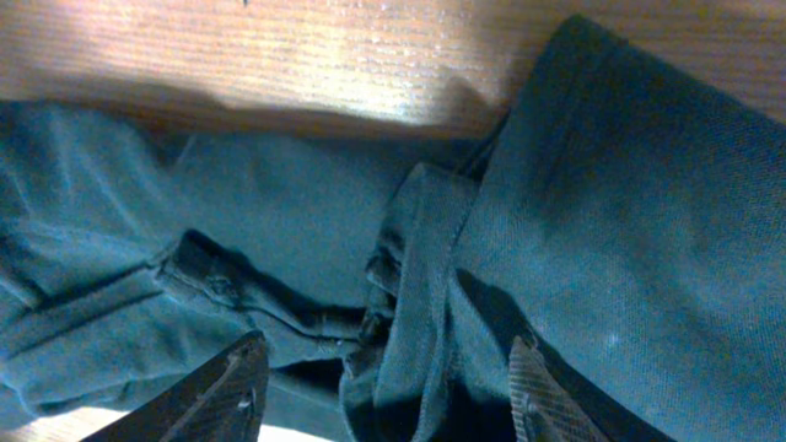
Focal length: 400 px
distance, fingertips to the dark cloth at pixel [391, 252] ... 0.049 m
